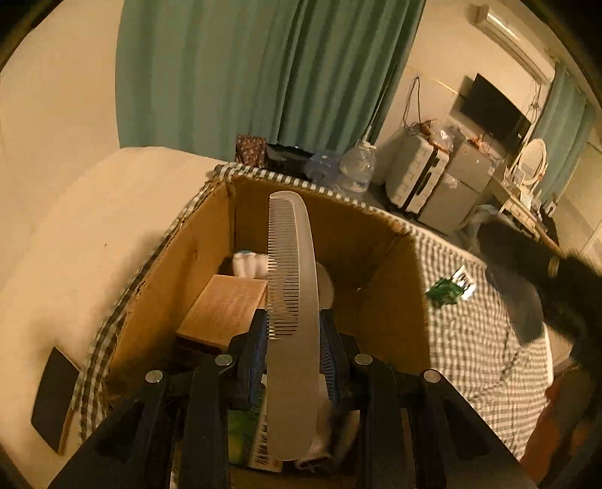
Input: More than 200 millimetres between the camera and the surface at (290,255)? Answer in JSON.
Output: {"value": false}
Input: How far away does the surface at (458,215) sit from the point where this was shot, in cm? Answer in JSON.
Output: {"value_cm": 151.0}
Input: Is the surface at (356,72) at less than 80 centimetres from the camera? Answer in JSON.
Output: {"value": false}
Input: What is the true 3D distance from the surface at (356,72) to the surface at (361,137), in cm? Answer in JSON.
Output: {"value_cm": 57.7}
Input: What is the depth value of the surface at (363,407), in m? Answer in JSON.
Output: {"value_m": 0.060}
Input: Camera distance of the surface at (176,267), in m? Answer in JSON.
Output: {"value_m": 0.188}
